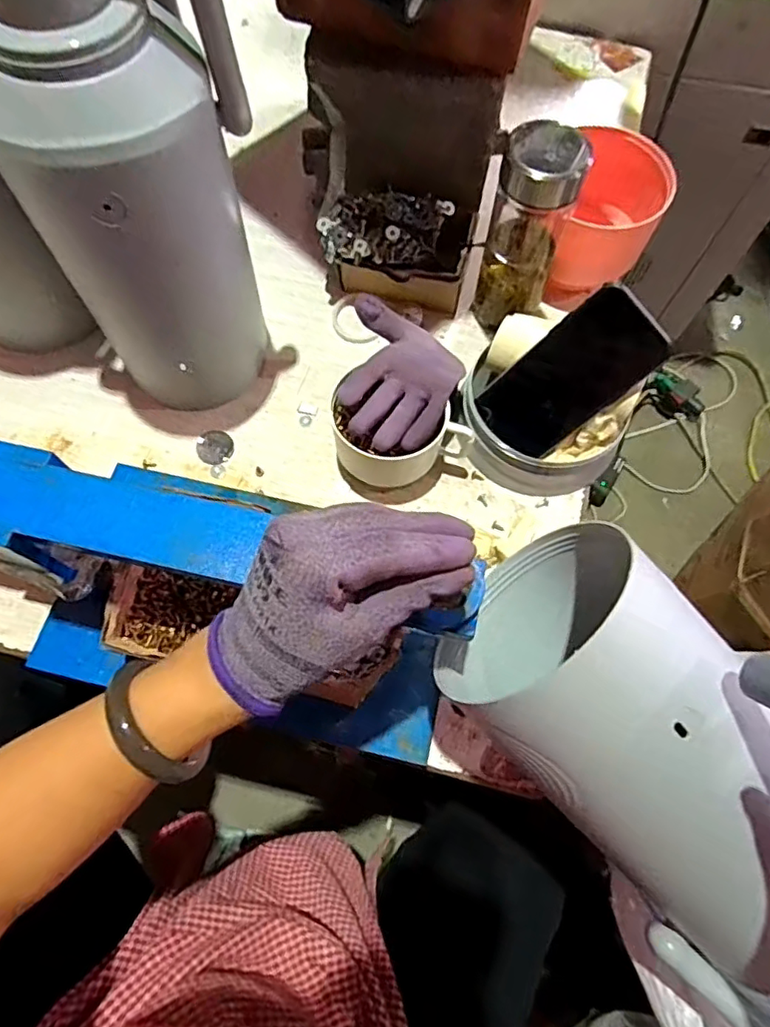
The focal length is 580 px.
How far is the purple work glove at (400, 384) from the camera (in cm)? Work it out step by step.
Edges: (413, 322), (355, 441)
True size ~ 12.1 cm
Size in the image = sqrt((413 - 355)**2 + (441 - 322)**2) = 132 px
Distance from the camera = focal length * true size / size in the image = 580 * 12.1 / 132 = 53.2 cm
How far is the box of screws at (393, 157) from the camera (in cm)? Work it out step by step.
Edges: (404, 58), (404, 303)
True size ~ 25.2 cm
Size in the image = 303 - 58 = 245 px
Distance from the camera = focal length * true size / size in the image = 580 * 25.2 / 245 = 59.7 cm
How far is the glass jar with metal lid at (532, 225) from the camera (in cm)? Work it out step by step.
Edges: (531, 121), (493, 331)
True size ~ 20.8 cm
Size in the image = sqrt((531 - 493)**2 + (331 - 121)**2) = 213 px
Distance from the camera = focal length * true size / size in the image = 580 * 20.8 / 213 = 56.6 cm
